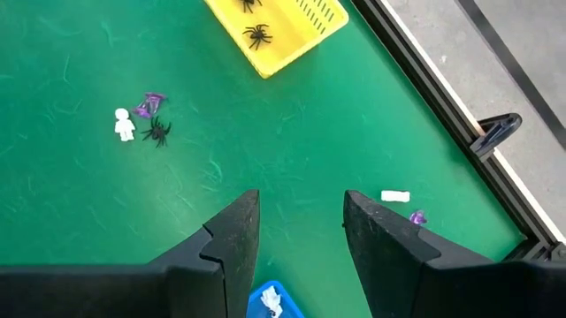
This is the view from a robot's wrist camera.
**From where this photo was taken, how far away is the point at 556,116? Report lengths in centimetres.**
Around 136.6 centimeters

**For the point at 493,35 and the point at 275,116, whose distance to the camera is larger?**
The point at 493,35

**Distance from camera: which is greater, the black frame rail at 424,88 or the point at 549,166?**
The point at 549,166

**Less than 5 centimeters from the camera: is that where the point at 389,250 is?**
No

**Compute the depth of the point at 205,140 in camera coordinates. Report lengths in centimetres.**
Around 32.4 centimeters

**Need depth of the point at 562,97 from the camera. Report lengths in centimetres.**
Around 139.0 centimeters

